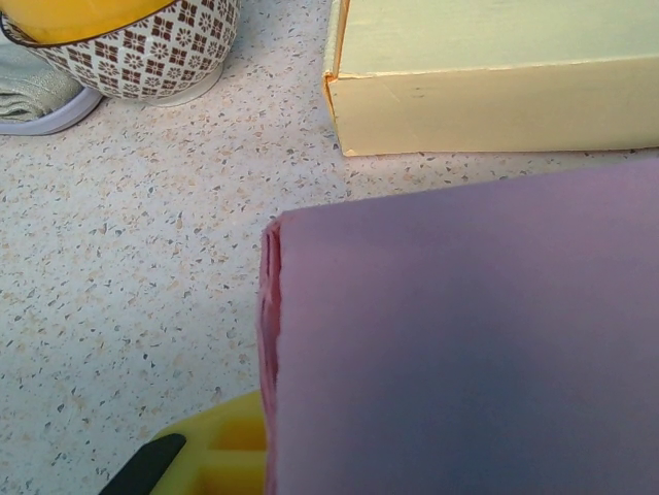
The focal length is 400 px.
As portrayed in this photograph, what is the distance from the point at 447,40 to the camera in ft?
0.492

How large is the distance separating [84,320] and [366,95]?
15.0cm

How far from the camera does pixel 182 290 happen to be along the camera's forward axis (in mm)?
169

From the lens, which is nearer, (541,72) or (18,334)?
(541,72)

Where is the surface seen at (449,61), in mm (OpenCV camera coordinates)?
(44, -67, 144)

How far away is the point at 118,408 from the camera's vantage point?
0.149 metres

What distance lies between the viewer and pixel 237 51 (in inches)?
9.55

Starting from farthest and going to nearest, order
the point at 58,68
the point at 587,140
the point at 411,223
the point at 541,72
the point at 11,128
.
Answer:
1. the point at 11,128
2. the point at 58,68
3. the point at 587,140
4. the point at 541,72
5. the point at 411,223

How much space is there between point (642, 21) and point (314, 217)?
15.6 centimetres

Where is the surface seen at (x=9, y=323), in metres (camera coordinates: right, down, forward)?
(-0.143, 0.034, 0.177)

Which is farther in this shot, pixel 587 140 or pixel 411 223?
pixel 587 140

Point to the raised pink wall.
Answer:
[463, 330]

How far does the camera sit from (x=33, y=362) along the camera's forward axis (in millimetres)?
165

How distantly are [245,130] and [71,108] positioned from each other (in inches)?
4.09

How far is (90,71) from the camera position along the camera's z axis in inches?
6.97

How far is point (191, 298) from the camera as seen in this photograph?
166 mm

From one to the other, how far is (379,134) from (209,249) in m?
0.089

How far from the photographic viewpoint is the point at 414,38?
0.154 meters
